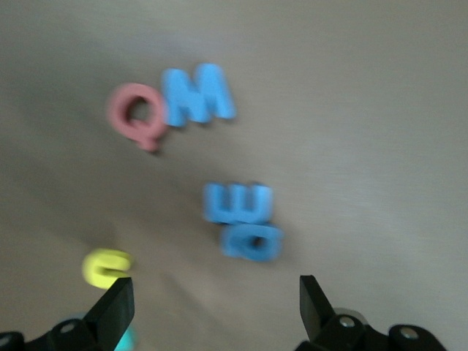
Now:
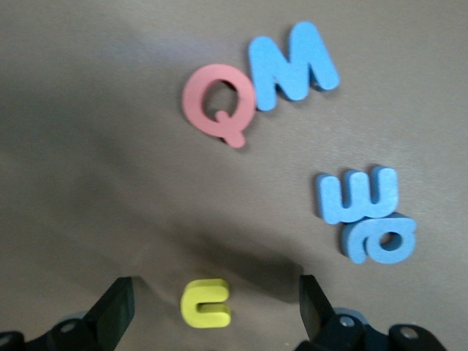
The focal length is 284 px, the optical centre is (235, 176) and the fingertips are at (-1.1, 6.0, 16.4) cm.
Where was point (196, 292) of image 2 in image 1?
[103, 259]
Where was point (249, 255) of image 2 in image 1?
[150, 237]
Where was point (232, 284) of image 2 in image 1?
[134, 258]
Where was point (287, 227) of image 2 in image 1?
[180, 219]
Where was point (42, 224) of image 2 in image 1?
out of view
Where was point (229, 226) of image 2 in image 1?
[136, 211]
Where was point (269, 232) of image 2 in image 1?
[166, 220]
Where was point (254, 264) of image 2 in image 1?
[153, 245]
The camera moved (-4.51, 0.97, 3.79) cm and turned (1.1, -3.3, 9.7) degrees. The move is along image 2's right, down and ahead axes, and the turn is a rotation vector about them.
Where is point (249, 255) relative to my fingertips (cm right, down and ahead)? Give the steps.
Match in image 1: (150, 237)
Lens distortion: small
Without the rotation = (150, 237) rotated by (-1.1, 3.3, -9.7) degrees = (179, 254)
Parallax in x = 179 − 249 = -70 px
Pixels from centre = 179 − 235 = -56 px
Depth = (focal length × move right − pixels from centre × move ahead) / parallax = (284 × (-4.51) − (-56) × 3.79) / (-70) = (-1280.84 − (-212.24)) / (-70) = -1068.6 / (-70) = 15.3 cm
Right of the camera = (x − centre x) × depth / focal length = (249 − 235) × 15.3 / 284 = 0.8 cm
Down from the camera = (y − centre y) × depth / focal length = (255 − 176) × 15.3 / 284 = 4.3 cm
From the fingertips = (right, down, depth) − fingertips = (0.8, 4.3, 15.3) − (-1.1, 6.0, 16.4) = (1.9, -1.7, -1.1) cm
Between the fingers? maybe
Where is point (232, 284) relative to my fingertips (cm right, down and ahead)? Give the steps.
Match in image 1: (134, 258)
Lens distortion: small
Without the rotation = (134, 258) rotated by (-1.1, 3.3, -9.7) degrees = (167, 277)
Parallax in x = 167 − 232 = -65 px
Pixels from centre = 167 − 235 = -68 px
Depth = (focal length × move right − pixels from centre × move ahead) / parallax = (284 × (-4.51) − (-68) × 3.79) / (-65) = (-1280.84 − (-257.72)) / (-65) = -1023.12 / (-65) = 15.7 cm
Right of the camera = (x − centre x) × depth / focal length = (232 − 235) × 15.7 / 284 = -0.2 cm
Down from the camera = (y − centre y) × depth / focal length = (284 − 176) × 15.7 / 284 = 6.0 cm
From the fingertips = (right, down, depth) − fingertips = (-0.2, 6.0, 15.7) − (-1.1, 6.0, 16.4) = (0.9, 0.0, -0.7) cm
Between the fingers? yes
